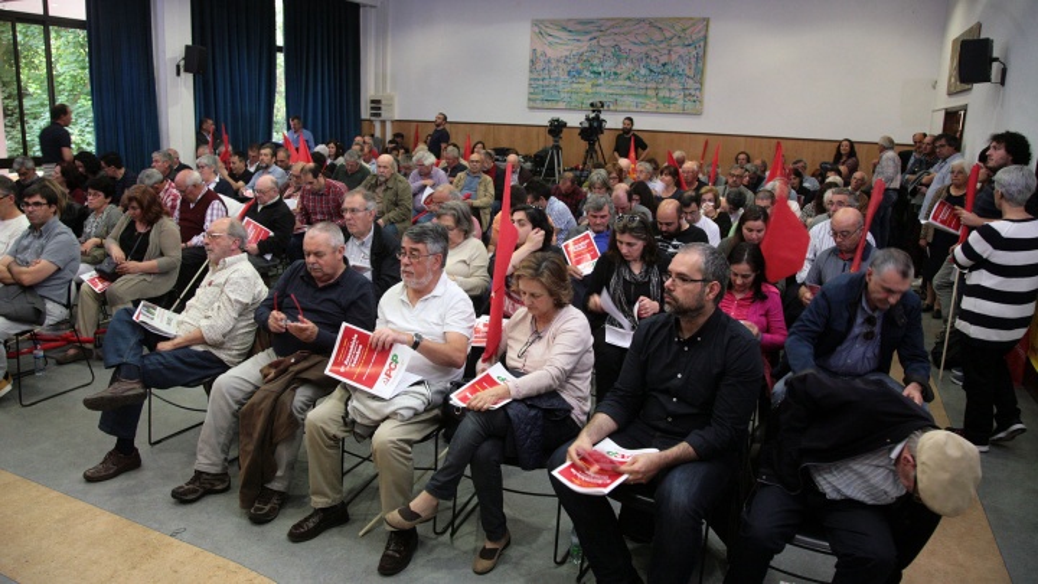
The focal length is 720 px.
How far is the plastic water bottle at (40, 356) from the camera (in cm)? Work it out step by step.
Opposite edges: (38, 341), (40, 375)
True size ≈ 21.3 cm
Apparent size = √((40 - 38)² + (375 - 341)²) = 34 px
Distance from the camera = focal length · true size / apparent size = 720 · 21.3 / 34 = 451.1 cm
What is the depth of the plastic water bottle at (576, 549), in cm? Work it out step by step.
Opposite edges: (574, 529), (573, 564)
True size ≈ 13.5 cm
Apparent size = √((574 - 573)² + (564 - 529)²) = 35 px
Distance from the camera = focal length · true size / apparent size = 720 · 13.5 / 35 = 277.7 cm
